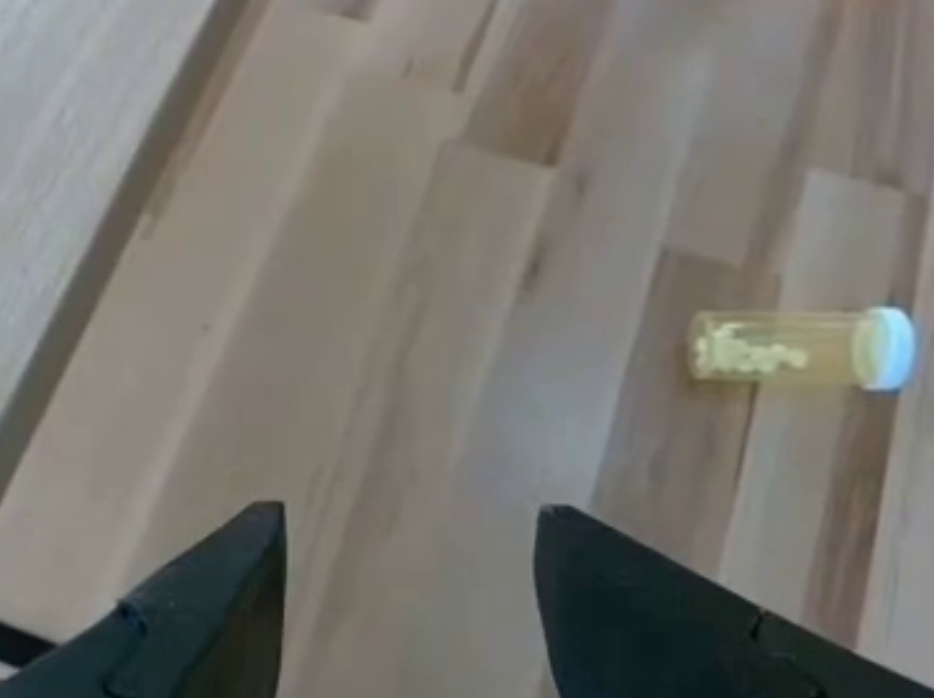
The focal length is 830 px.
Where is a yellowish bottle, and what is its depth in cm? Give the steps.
Position in the image: (815, 346)
Edges: (802, 313), (802, 382)
Span in the image = 382 − 313 = 69 px
Physical span ≈ 2.4 cm
Depth = focal length × physical span ÷ span in the image = 830 × 2.4 ÷ 69 = 28.9 cm
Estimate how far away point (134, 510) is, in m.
0.282
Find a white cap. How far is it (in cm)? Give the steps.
Position in the image: (889, 341)
Edges: (885, 308), (885, 389)
Span in the image = 389 − 308 = 81 px
Physical span ≈ 2.6 cm
Depth = focal length × physical span ÷ span in the image = 830 × 2.6 ÷ 81 = 26.6 cm
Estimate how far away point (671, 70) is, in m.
0.328
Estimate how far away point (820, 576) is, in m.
0.263
